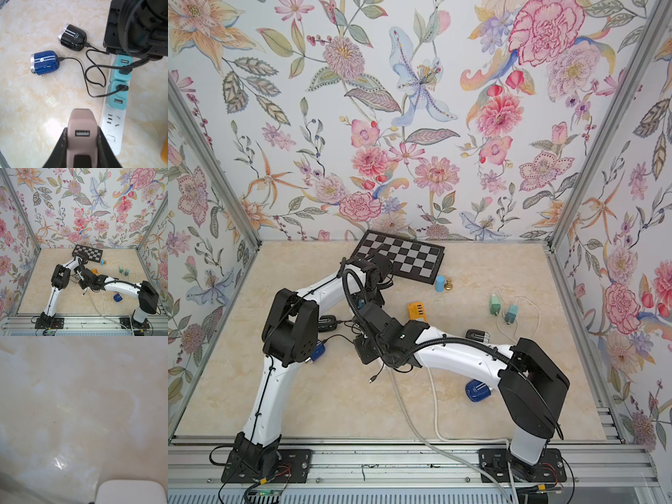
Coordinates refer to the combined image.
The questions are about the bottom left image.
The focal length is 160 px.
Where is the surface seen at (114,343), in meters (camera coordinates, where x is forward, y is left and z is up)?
(0.076, -0.015, 0.035)

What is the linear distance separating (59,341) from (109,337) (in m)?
0.026

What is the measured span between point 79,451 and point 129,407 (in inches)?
1.53

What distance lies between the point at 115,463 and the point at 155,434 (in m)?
0.028

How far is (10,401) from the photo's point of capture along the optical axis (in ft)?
0.346

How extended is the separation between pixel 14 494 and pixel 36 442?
4.1cm

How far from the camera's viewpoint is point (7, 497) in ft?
0.407

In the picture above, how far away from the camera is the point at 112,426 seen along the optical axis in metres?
0.085

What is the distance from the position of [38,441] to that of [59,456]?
0.049 ft

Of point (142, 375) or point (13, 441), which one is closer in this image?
point (142, 375)

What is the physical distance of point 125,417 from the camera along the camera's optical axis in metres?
0.081

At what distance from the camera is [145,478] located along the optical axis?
84 millimetres

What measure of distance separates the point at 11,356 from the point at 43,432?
41mm

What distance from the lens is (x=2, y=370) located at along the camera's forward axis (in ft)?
0.336

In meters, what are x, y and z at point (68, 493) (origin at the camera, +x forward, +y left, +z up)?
(0.106, 0.009, -0.044)

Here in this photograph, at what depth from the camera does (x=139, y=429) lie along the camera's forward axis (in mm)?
80

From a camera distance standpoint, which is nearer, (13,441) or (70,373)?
(70,373)

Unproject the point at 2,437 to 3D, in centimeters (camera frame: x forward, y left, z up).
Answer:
(11.4, 4.6, -1.0)

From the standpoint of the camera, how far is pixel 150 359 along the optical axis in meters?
0.071

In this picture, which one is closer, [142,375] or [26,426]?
[142,375]

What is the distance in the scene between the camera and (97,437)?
0.090 m
